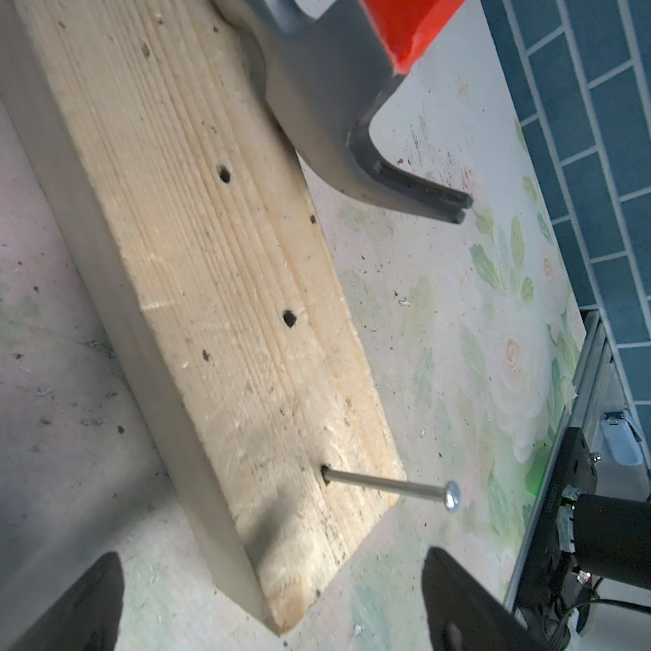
How big is the gap between the gripper tips and the nail near (x=383, y=486) in inches?
Answer:
1.6 inches
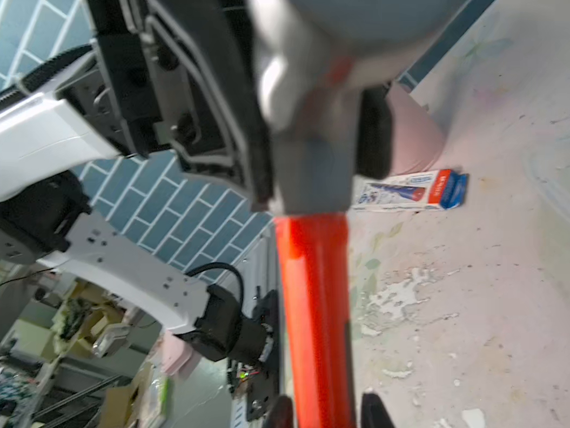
How big is the gap between the gripper tips and the blue-and-white box near (x=411, y=191) in inches?
Answer:
16.5 inches
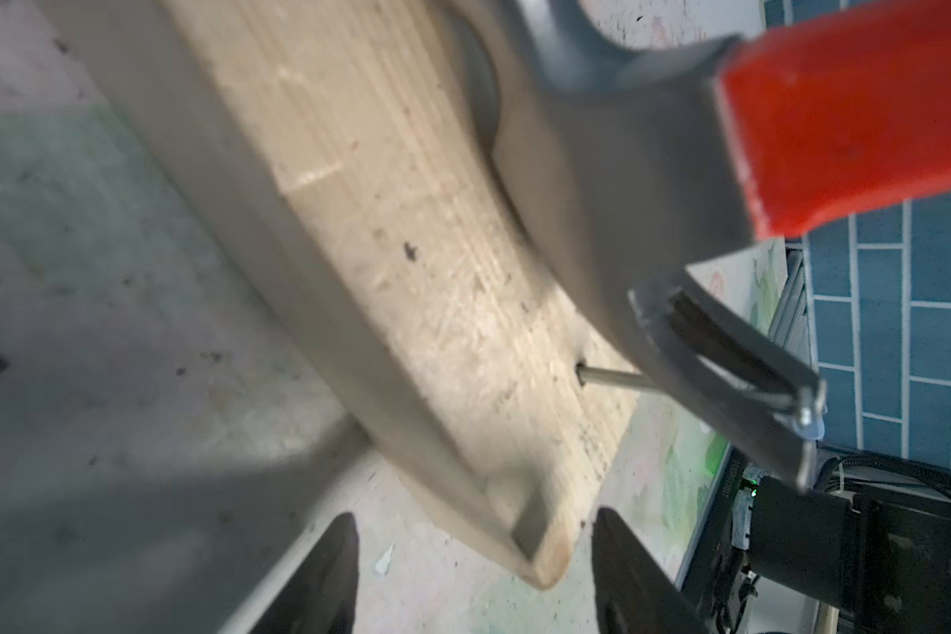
How big is the gap between the gripper tips and the wood block near (x=334, y=116) in inches?
Answer:
3.1 inches
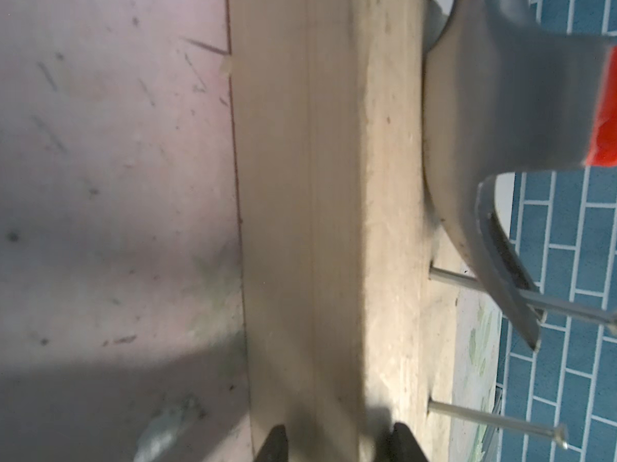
How big is the gap between the gripper tips and the wooden block near (x=324, y=172) in inches?
Answer:
2.6 inches
